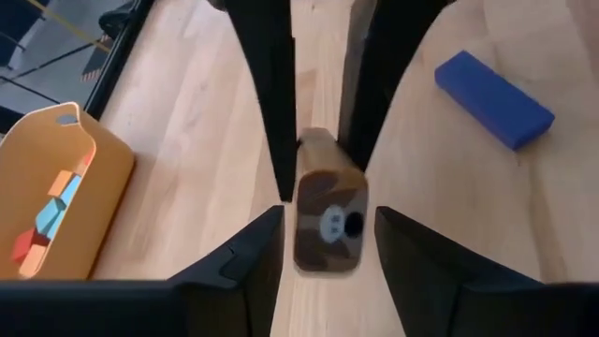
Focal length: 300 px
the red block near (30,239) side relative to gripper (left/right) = left
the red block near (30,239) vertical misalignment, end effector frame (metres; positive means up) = -0.121
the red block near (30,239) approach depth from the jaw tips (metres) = 0.179
